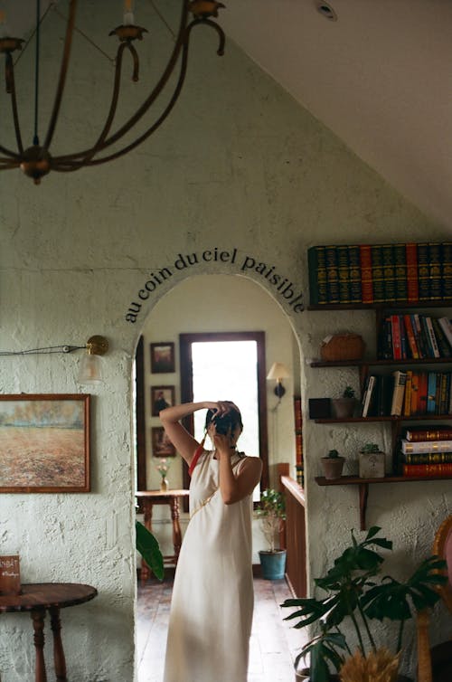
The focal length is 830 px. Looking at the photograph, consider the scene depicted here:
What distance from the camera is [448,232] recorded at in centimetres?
504

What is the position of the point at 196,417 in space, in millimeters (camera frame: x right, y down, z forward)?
(-313, 815, 8891)

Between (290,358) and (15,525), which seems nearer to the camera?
(15,525)

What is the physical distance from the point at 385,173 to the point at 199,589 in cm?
260

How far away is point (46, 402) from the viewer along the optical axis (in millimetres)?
4895

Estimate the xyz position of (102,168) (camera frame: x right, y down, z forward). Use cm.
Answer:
(-75, -104, 504)

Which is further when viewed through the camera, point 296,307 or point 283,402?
point 283,402

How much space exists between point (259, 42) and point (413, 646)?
356 cm

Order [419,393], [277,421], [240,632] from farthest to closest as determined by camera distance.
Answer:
1. [277,421]
2. [419,393]
3. [240,632]

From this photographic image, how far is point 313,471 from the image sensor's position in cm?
493

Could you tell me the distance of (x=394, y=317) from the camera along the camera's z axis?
15.9ft

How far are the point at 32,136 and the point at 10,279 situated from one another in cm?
91

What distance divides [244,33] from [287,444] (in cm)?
496

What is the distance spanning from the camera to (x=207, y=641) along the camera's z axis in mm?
4137

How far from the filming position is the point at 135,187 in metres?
5.00

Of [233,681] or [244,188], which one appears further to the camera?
[244,188]

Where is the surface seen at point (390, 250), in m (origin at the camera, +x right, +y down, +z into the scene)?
(0.95, -0.53, 4.85)

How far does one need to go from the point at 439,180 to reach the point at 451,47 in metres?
1.34

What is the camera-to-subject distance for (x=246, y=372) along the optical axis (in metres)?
8.88

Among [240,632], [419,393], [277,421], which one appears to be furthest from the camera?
[277,421]

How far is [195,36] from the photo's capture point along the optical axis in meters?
5.08

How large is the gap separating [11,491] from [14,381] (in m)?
0.64

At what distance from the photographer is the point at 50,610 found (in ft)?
14.8
